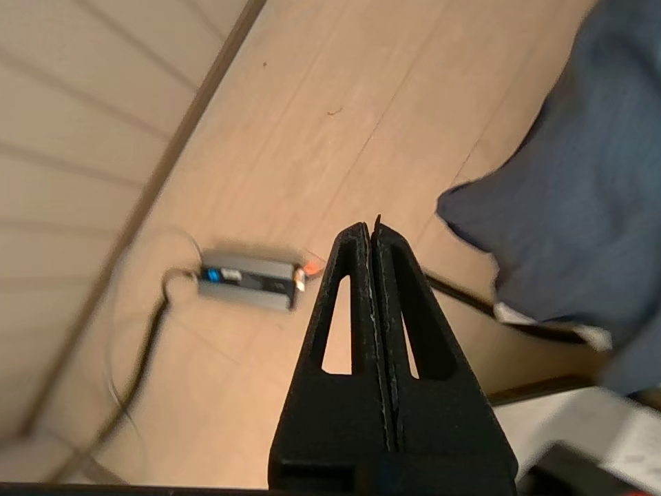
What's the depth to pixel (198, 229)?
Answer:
About 44.8 in.
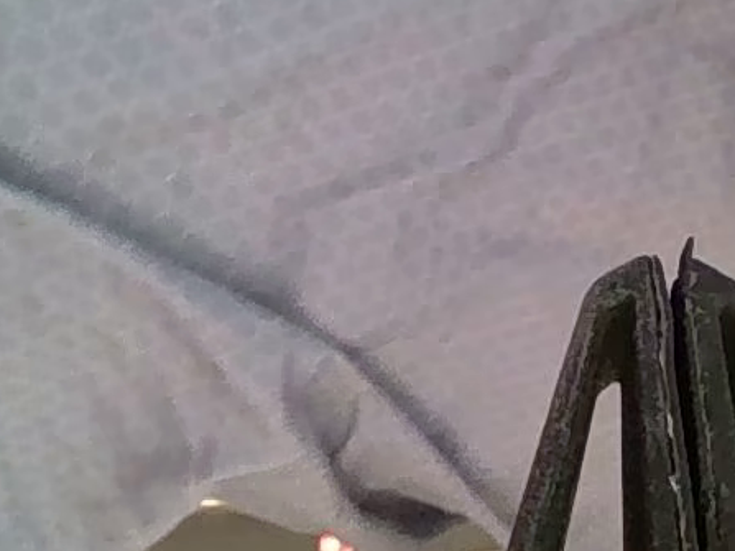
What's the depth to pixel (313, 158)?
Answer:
About 11.2 in.
